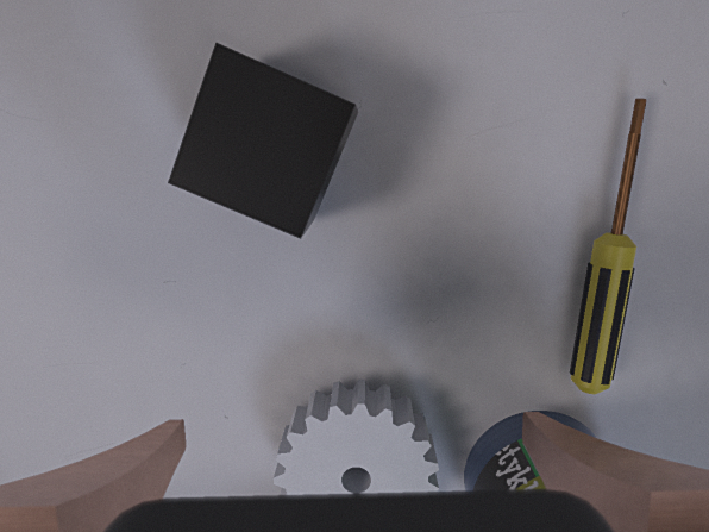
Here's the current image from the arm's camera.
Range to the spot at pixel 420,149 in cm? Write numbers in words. Seventeen centimetres.
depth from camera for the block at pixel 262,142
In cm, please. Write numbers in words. Fourteen centimetres.
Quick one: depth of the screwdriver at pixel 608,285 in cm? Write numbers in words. Seventeen centimetres.
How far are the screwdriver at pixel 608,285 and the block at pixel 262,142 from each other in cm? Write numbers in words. Eleven centimetres.
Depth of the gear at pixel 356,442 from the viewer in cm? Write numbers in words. Seventeen centimetres.
